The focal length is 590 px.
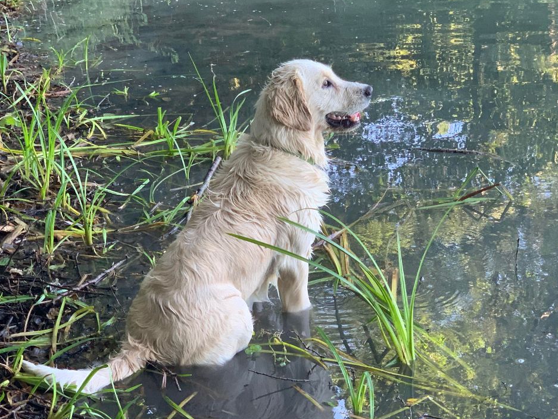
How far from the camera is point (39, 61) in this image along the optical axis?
28.2 feet

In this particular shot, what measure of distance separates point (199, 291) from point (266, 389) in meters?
0.65

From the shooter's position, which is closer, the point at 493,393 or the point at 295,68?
the point at 493,393

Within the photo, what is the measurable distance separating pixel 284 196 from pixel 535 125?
363 cm

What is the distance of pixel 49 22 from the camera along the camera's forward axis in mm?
10893

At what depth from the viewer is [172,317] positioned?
311 cm

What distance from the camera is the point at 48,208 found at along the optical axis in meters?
4.63

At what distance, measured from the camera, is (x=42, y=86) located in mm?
6918

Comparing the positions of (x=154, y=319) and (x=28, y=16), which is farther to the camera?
(x=28, y=16)

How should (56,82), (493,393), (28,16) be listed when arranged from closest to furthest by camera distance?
(493,393) → (56,82) → (28,16)

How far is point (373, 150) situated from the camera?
5.81m

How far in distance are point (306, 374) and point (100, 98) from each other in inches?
204

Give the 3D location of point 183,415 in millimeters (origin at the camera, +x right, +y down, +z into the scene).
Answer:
(-488, 1048, 3018)

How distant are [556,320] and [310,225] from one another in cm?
154

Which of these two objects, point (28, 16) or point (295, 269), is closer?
point (295, 269)

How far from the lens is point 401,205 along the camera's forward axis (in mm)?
4864

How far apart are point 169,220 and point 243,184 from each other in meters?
1.34

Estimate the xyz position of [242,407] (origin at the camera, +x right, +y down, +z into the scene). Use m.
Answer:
(-0.19, 1.03, 3.08)

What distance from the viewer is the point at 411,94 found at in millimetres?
6919

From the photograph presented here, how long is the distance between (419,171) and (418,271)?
2402mm

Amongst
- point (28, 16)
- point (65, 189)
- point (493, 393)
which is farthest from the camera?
point (28, 16)

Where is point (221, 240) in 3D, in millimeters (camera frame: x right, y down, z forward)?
(-322, 173, 3305)

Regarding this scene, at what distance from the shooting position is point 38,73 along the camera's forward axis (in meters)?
7.98
